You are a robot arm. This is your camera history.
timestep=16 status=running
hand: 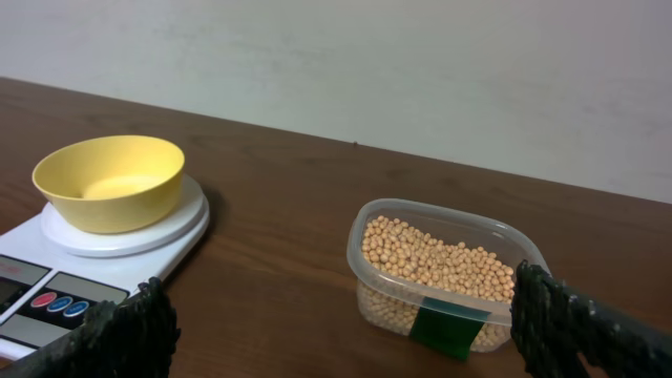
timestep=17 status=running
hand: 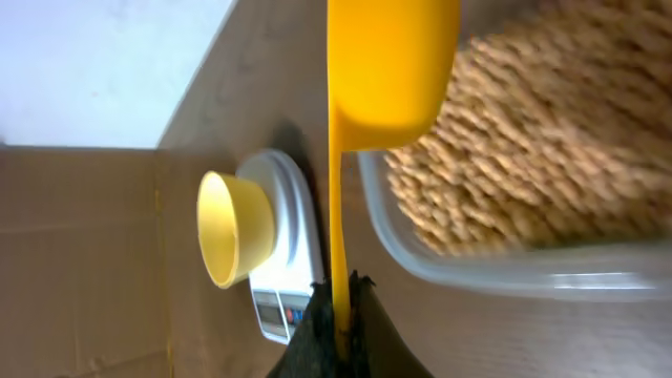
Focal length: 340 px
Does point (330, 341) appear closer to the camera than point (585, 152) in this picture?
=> Yes.
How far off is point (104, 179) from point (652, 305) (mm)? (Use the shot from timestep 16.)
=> Estimated: 579 mm.
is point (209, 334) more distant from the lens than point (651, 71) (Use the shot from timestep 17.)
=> Yes.
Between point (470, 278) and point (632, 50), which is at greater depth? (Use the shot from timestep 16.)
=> Point (632, 50), it's more distant.
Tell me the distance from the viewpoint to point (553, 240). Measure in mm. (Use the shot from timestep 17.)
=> Close to 131 mm.
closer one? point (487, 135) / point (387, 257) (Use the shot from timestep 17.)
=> Closer: point (487, 135)
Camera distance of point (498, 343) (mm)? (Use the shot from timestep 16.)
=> 268 mm or so.
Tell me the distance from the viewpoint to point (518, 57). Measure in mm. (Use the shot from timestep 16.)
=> It's about 495 mm away.
